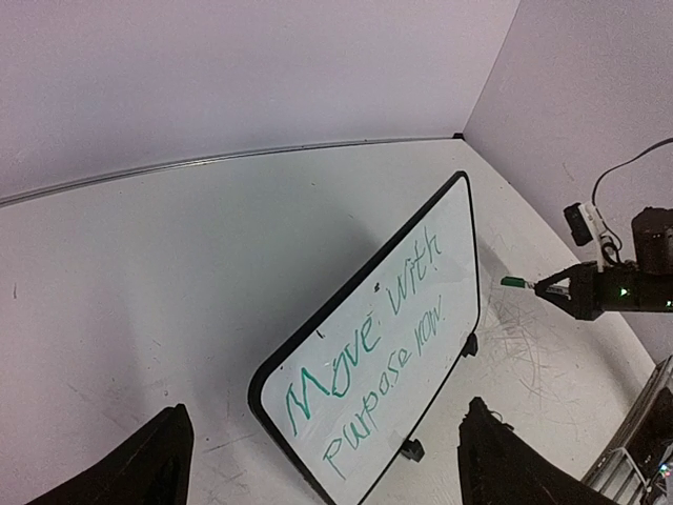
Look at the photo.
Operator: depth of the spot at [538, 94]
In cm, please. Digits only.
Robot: 66.5
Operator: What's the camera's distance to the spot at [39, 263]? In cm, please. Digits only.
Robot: 38.9
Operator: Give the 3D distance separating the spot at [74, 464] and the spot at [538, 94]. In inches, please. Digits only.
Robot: 39.9
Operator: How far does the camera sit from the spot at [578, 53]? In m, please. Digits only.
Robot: 0.544
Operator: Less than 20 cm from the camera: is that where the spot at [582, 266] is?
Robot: No.
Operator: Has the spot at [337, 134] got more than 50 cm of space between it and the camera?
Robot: Yes.
